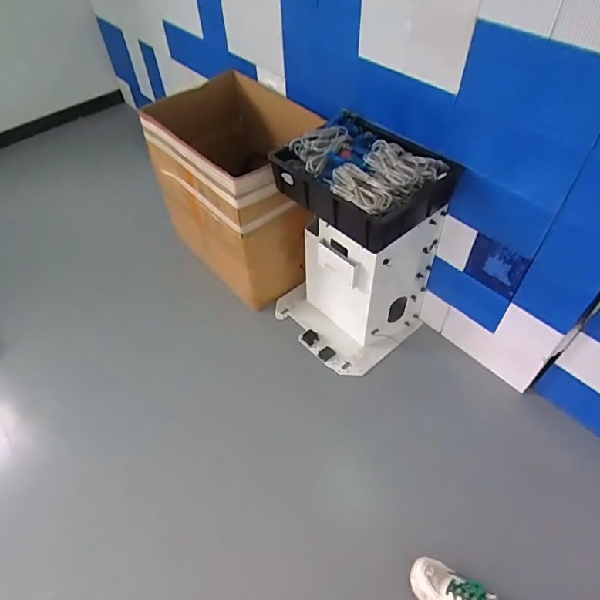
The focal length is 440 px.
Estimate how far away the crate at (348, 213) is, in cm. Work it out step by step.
Edge pixels: (277, 149), (406, 233)
Physical size ≈ 38.1 cm
Size in the image = √((406 - 277)² + (233 - 149)²) = 154 px
Distance = focal length · physical size / size in the image = 440 · 38.1 / 154 = 108.9 cm
